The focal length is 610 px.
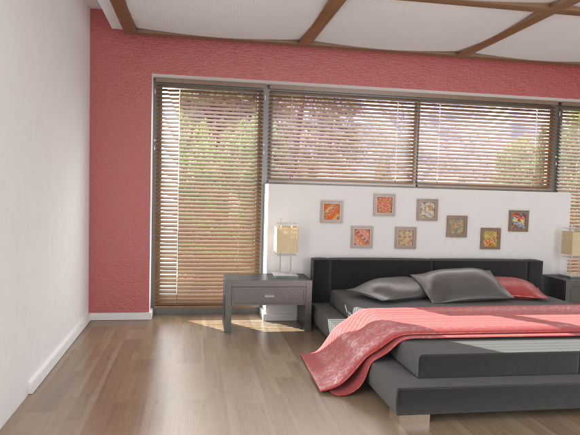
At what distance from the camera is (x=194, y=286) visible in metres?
5.51

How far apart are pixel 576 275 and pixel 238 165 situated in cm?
326

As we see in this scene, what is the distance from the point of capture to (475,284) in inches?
187

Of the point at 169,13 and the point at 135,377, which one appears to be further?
the point at 169,13

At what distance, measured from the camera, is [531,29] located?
4.39m

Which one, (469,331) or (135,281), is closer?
(469,331)

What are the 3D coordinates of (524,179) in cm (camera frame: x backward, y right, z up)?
(-593, 231, 37)

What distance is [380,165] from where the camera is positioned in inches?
225

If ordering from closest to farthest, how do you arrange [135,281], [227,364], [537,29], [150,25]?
[227,364] → [537,29] → [150,25] → [135,281]

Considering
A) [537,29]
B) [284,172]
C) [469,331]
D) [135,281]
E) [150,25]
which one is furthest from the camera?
[284,172]

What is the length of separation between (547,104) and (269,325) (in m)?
3.50

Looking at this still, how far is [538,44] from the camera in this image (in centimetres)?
471

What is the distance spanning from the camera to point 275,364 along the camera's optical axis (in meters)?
3.97

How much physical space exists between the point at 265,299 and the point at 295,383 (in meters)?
1.34

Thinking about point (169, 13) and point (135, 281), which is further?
point (135, 281)

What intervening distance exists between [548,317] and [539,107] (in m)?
2.76

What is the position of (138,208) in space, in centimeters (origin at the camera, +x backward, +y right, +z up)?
(-521, -129, 8)

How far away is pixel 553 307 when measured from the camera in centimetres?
436

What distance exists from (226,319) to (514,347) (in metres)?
2.31

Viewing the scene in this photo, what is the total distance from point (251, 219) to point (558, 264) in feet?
9.70

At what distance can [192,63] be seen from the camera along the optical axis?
5222 millimetres

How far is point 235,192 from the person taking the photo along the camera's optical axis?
18.0 ft

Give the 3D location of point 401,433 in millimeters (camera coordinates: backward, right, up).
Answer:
(-2863, 533, -1033)
